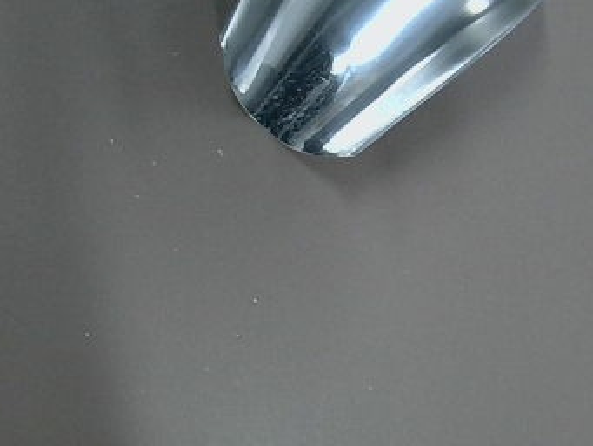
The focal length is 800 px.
Please tell me the depth of the spot at pixel (473,262) as seen from the camera. (Unit: centimeters) Leave out the unit.
34.3

Depth reading at the spot at pixel (329,248)? (Unit: centimeters) Leave out the unit.
33.9

Please estimate how far the spot at pixel (564,101) lies from the spot at pixel (510,412). (Unit: centimeters) Leave out the unit.
13.5

What's the range from the camera to the spot at pixel (169,338)? (Unit: centimeters) Leave out the unit.
33.6

